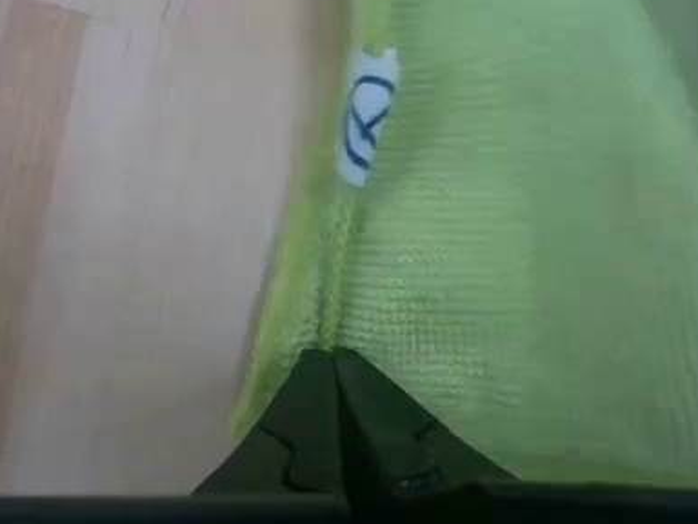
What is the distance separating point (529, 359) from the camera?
0.385ft

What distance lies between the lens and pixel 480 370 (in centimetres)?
11.5

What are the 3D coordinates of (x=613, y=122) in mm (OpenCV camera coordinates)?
(51, -27, 124)

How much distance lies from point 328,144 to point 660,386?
79mm

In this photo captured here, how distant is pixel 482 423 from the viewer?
114 mm

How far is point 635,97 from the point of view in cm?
12.5

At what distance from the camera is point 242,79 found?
0.357ft

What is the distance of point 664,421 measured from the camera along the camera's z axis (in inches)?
4.76

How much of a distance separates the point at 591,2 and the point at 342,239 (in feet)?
0.224

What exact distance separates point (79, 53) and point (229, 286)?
49 mm

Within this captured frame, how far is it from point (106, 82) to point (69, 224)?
0.026m

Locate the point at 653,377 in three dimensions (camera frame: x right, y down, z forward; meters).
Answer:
(0.057, 0.022, 0.121)

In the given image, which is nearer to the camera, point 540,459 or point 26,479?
point 26,479

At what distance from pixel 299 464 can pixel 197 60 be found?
76 mm

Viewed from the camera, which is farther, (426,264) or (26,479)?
(426,264)

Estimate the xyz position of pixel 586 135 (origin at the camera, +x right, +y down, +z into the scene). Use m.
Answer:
(0.045, -0.024, 0.122)

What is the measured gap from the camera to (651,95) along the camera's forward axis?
0.416ft

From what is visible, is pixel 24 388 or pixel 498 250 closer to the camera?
pixel 24 388

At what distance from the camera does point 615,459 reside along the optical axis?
119 millimetres

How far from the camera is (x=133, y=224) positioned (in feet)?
0.331

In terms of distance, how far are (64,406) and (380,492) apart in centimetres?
5.8
